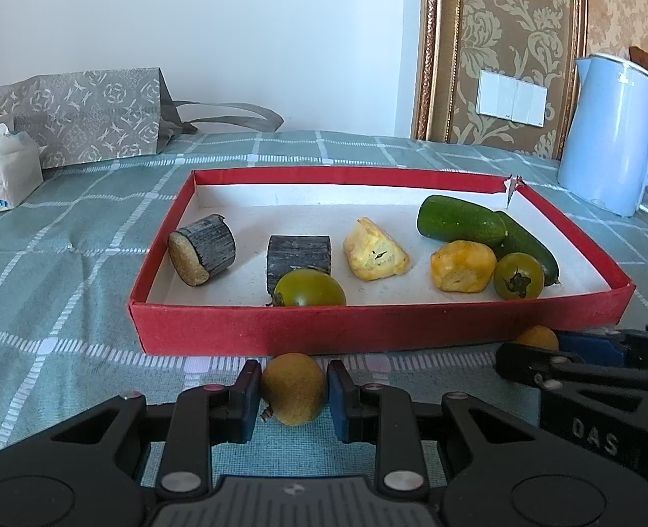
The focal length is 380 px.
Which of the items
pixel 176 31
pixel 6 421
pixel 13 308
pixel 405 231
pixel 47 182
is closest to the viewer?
pixel 6 421

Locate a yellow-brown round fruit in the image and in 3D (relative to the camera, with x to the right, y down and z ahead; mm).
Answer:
[294,388], at (-11, 46, 134)

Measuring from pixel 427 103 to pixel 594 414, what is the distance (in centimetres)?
66.5

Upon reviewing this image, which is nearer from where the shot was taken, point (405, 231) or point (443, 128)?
point (405, 231)

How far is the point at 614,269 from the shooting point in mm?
224

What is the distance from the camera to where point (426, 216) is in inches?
10.98

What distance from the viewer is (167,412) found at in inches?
3.54

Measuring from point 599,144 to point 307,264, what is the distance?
51.3cm

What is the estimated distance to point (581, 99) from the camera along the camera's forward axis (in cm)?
44.8

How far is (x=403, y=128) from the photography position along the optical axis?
28.23 inches

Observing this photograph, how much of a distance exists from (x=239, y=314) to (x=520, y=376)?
0.452 ft

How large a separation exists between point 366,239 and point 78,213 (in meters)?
0.27

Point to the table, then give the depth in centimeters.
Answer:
(18, 307), 18.8 centimeters

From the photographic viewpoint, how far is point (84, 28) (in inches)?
22.09

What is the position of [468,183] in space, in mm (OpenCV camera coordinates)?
(143, -79, 351)

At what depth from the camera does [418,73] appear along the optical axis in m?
0.62

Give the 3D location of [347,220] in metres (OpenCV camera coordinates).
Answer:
(0.019, -0.035, 0.309)

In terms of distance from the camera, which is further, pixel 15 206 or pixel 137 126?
pixel 137 126

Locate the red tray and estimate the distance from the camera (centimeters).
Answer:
(378, 322), 17.4 centimeters

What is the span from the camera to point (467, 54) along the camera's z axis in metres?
0.61
